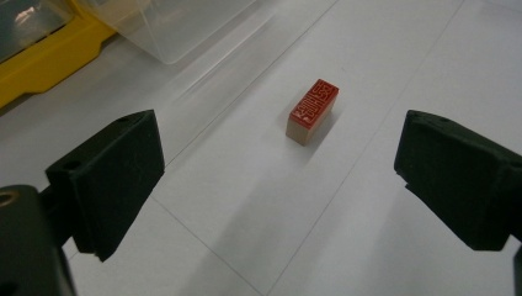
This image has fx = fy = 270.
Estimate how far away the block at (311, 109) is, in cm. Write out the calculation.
True size ~ 4.0 cm
Edges: (291, 139), (329, 84)
Size in the image = sqrt((329 - 291)**2 + (139 - 84)**2) = 67 px
Depth = focal length * true size / size in the image = 270 * 4.0 / 67 = 16.1 cm
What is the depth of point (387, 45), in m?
0.212
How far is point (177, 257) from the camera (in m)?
0.137
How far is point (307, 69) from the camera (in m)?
0.201
